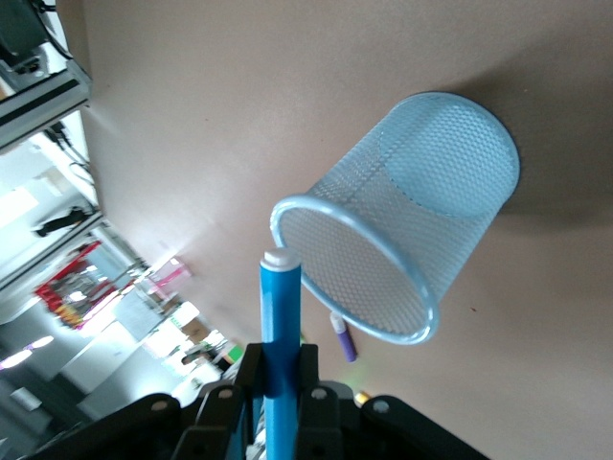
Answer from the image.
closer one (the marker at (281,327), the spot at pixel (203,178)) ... the marker at (281,327)
